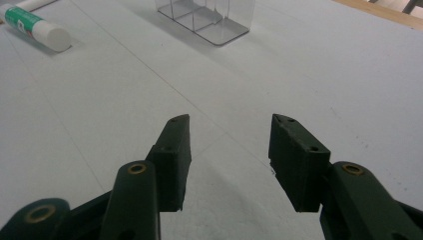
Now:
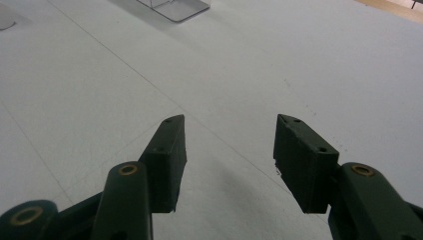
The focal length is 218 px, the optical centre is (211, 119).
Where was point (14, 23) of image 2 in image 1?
[70, 46]
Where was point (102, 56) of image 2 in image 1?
[148, 78]
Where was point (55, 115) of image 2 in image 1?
[107, 136]
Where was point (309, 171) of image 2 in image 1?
on the gripper
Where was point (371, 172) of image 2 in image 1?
on the gripper
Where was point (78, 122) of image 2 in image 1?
[128, 145]
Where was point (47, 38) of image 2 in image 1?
[98, 60]
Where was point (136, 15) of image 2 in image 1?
[178, 38]
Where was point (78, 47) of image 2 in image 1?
[126, 69]
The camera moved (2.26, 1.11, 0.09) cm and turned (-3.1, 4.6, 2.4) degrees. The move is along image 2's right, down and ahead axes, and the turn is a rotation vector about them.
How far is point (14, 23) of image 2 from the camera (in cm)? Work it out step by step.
Match in image 1: (70, 46)
Lens distortion: small
Corrected for the turn = (70, 46) rotated by (3.1, -4.6, -2.4) degrees = (37, 35)
Disparity in x = 37 - 14 = 23 px
Pixels from centre = 37 - 211 = -174 px
Depth = (focal length * move right - pixels from centre * move ahead) / disparity = (218 * 2.26 - (-174) * 0.09) / 23 = (492.68 - (-15.66)) / 23 = 508.34 / 23 = 22.1 cm
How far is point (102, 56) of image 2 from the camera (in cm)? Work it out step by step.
Match in image 1: (148, 78)
Lens distortion: small
Corrected for the turn = (148, 78) rotated by (3.1, -4.6, -2.4) degrees = (126, 68)
Disparity in x = 126 - 102 = 24 px
Pixels from centre = 126 - 211 = -85 px
Depth = (focal length * move right - pixels from centre * move ahead) / disparity = (218 * 2.26 - (-85) * 0.09) / 24 = (492.68 - (-7.65)) / 24 = 500.33 / 24 = 20.8 cm
